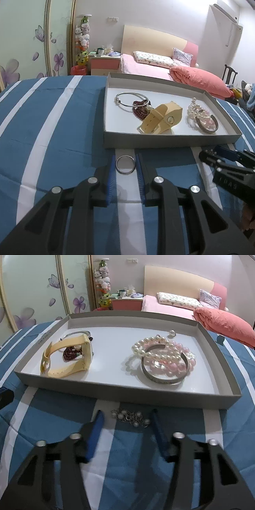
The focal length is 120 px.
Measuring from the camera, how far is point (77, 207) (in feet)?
0.167

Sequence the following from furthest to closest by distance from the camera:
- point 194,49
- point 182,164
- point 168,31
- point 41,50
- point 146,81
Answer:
point 194,49
point 168,31
point 41,50
point 146,81
point 182,164

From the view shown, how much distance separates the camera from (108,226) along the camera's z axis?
0.310 ft

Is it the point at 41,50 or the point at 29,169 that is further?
the point at 41,50

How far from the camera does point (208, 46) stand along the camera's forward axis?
166.9 centimetres

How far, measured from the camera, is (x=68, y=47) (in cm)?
148.4

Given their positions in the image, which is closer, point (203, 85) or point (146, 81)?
point (146, 81)

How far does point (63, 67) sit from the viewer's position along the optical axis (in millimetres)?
1491

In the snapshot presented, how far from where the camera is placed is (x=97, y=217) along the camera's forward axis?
10.0cm

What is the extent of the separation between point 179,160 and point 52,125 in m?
0.218

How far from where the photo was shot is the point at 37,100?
0.731 feet

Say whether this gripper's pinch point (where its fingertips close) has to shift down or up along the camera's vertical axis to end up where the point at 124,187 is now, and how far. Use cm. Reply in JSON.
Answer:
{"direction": "down", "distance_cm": 3.6}

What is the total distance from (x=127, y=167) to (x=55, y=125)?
0.137 m

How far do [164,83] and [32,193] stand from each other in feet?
1.217

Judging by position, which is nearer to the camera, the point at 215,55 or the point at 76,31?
the point at 76,31

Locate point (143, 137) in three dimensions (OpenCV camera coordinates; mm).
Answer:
(20, 13, 154)

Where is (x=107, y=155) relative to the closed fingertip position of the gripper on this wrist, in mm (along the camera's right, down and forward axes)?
(-25, 3, 29)

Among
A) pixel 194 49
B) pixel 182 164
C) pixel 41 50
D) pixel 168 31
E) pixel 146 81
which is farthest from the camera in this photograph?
pixel 194 49

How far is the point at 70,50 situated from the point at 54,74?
2.298 ft

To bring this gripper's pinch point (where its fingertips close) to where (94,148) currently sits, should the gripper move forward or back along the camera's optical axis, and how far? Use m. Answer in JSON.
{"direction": "forward", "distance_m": 0.033}

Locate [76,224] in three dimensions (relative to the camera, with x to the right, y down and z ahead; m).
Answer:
(-0.024, 0.046, 0.040)

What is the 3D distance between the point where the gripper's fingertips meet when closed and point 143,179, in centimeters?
5.2

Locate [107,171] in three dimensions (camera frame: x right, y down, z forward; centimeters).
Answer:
(-1.6, 3.5, 9.1)

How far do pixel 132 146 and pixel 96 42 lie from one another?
2133 millimetres

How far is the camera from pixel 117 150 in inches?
6.55

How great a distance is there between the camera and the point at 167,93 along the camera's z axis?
32.0 cm

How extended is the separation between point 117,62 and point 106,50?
32.0 centimetres
